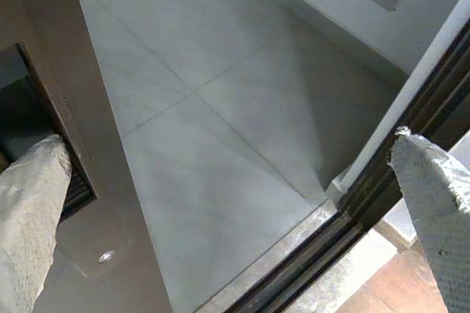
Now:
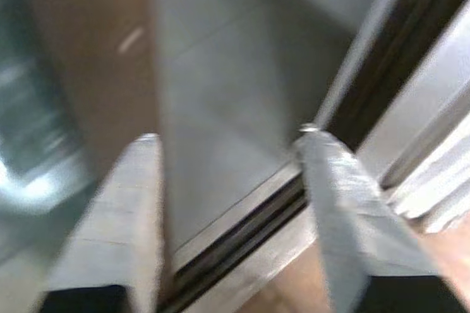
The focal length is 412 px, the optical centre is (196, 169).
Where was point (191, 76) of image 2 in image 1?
[215, 110]
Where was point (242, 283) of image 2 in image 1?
out of view
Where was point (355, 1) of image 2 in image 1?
[387, 29]
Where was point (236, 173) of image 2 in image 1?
[267, 214]
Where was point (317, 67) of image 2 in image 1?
[348, 98]
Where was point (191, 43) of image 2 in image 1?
[214, 76]
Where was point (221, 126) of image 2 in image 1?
[249, 164]
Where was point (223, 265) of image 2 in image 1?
out of view
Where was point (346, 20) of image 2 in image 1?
[378, 48]
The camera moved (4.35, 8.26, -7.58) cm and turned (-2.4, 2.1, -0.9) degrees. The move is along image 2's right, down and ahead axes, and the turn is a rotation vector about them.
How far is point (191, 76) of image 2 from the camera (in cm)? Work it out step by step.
In image 1: (215, 110)
Lens distortion: small
With the camera's turn undone = (215, 110) rotated by (2.4, -2.1, 0.9) degrees = (201, 93)
Shift in y = 93 - 76 = 17 px
Pixels from centre = 93 - 169 = -76 px
Depth = (focal length · move down - pixels from centre · move ahead) / shift = (412 · 8.26 - (-76) · (-7.58)) / 17 = (3403.12 - 576.08) / 17 = 2827.04 / 17 = 166.3 cm
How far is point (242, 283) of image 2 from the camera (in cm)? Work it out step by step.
In image 1: out of view, so can't triangulate
Estimated depth ≈ 121.1 cm
